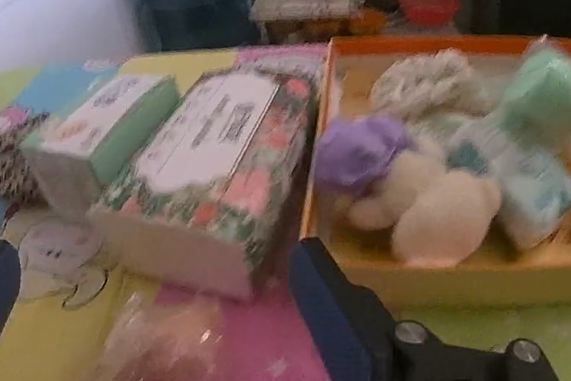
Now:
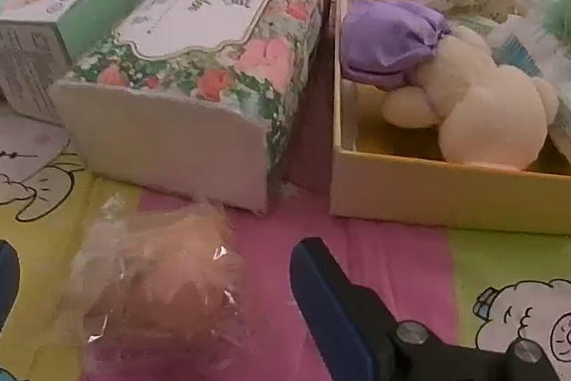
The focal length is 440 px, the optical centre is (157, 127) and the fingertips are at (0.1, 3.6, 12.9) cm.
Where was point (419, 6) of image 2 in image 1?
[384, 122]
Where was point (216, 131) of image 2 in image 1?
[206, 250]
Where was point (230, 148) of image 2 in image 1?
[217, 261]
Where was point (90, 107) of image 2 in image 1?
[116, 228]
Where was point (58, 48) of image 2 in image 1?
[91, 177]
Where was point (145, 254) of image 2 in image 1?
[154, 337]
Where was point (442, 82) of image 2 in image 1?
[395, 192]
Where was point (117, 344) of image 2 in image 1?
out of view
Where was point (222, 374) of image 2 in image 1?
out of view
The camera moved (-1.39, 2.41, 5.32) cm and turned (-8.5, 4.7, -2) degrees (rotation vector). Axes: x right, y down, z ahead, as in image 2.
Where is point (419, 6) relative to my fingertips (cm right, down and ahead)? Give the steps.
In image 1: (384, 122)
Lens distortion: too large to triangulate
Estimated depth ~ 16.6 cm
Right of the camera ~ 11.7 cm
Down from the camera ~ -5.4 cm
From the fingertips = (right, down, depth) - fingertips = (11.7, -5.4, 16.6) - (0.1, 3.6, 12.9) = (11.6, -9.0, 3.7) cm
Between the fingers? no
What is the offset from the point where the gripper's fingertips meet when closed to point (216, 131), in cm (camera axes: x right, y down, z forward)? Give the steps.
In image 1: (206, 250)
Lens distortion: too large to triangulate
Estimated depth ~ 14.0 cm
Right of the camera = (x - centre x) * depth / focal length = (216 - 157) * 14.0 / 440 = 1.9 cm
Down from the camera = (y - centre y) * depth / focal length = (131 - 127) * 14.0 / 440 = 0.1 cm
From the fingertips = (right, down, depth) - fingertips = (1.9, 0.1, 14.0) - (0.1, 3.6, 12.9) = (1.8, -3.5, 1.1) cm
Between the fingers? no
